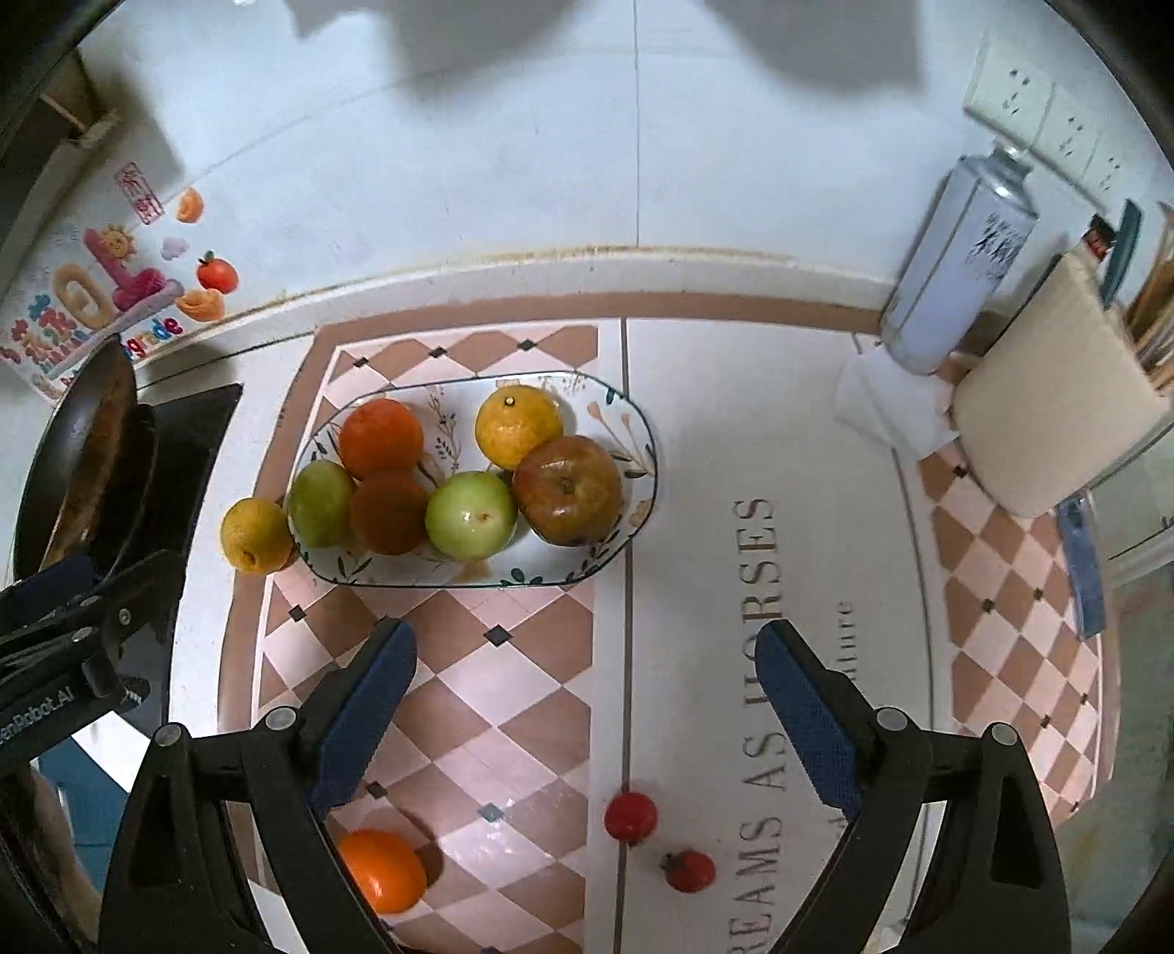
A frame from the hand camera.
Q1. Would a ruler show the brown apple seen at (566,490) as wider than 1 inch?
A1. yes

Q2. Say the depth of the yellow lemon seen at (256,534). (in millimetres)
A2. About 265 millimetres.

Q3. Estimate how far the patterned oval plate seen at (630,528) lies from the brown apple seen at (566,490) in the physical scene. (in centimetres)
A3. Looks like 5.3 centimetres.

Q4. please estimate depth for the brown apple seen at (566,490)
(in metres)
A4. About 0.244 metres from the camera.

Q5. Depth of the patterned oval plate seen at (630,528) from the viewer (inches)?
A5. Around 10.8 inches.

